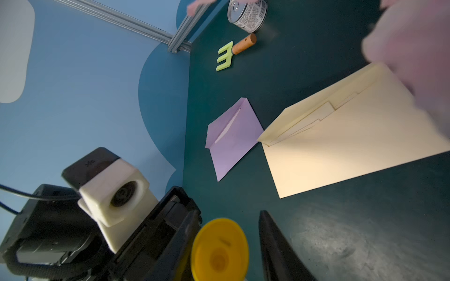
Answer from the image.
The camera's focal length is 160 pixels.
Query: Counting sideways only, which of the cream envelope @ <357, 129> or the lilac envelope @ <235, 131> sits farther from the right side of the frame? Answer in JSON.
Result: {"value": "the lilac envelope"}
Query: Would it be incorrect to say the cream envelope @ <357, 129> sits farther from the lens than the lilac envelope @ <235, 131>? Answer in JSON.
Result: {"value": "yes"}
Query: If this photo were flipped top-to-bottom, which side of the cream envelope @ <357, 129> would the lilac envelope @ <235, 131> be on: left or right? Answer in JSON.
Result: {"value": "left"}
